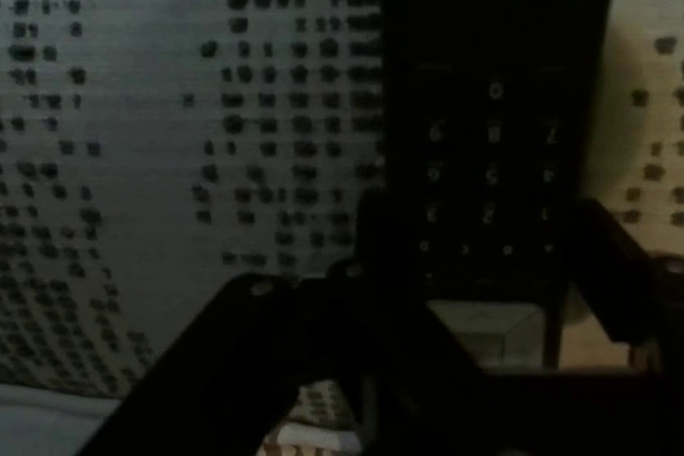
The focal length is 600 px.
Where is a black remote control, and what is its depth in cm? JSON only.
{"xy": [493, 38], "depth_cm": 13.0}
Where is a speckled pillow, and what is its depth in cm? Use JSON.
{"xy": [114, 98], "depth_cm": 17.0}
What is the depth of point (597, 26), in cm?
12.8
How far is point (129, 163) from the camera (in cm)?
17.3
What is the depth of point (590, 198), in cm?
15.6
